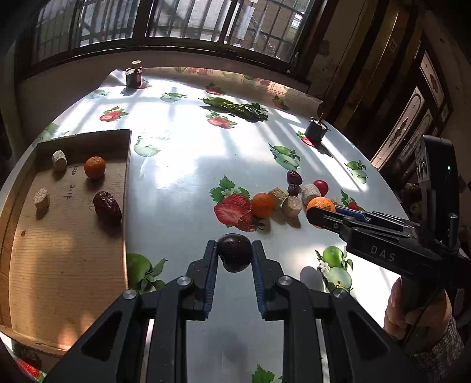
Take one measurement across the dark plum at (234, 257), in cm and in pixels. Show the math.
Real size ≈ 2.7 cm
Edge pixels: (232, 233), (236, 272)
Size in the image = √((236 − 232)² + (272 − 233)²) = 39 px
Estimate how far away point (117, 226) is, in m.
0.173
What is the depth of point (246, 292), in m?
0.172
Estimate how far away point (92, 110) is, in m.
0.321
